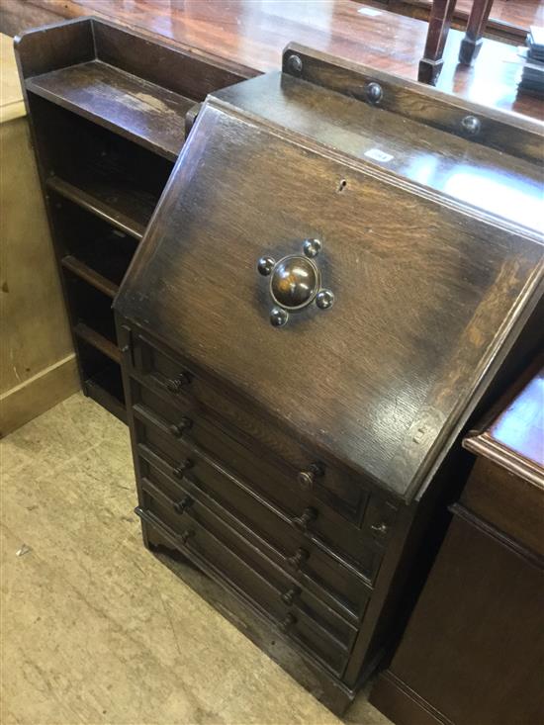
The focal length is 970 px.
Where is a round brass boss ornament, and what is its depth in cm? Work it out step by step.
Position in the image: (295, 282)
Edge pixels: (281, 325), (309, 239)
Size in pixels = sqrt((309 - 281)^2 + (325 - 239)^2) = 90 px
Real size ≈ 15.9 cm
Distance = focal length * real size / size in pixels = 970 * 15.9 / 90 = 171.4 cm
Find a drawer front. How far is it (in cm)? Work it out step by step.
Position in the image: (277, 486)
Edge pixels: (135, 393), (382, 551)
Size in pixels = sqrt((382 - 135)^2 + (551 - 393)^2) = 293 px
Real size ≈ 57.9 cm
Distance = focal length * real size / size in pixels = 970 * 57.9 / 293 = 191.7 cm
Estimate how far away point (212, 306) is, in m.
1.808
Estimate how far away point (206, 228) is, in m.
1.819
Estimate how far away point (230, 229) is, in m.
1.797
